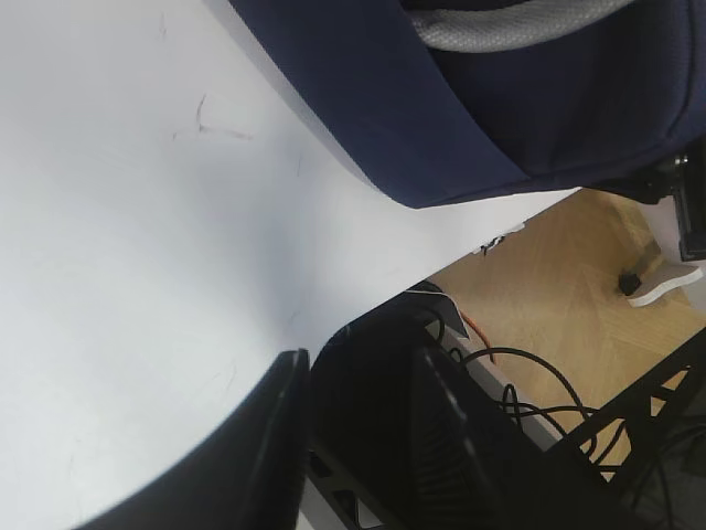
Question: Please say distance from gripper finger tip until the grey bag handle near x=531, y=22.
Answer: 15.3 cm

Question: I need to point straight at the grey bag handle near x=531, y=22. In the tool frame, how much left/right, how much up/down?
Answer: 6.2 cm right; 7.8 cm up

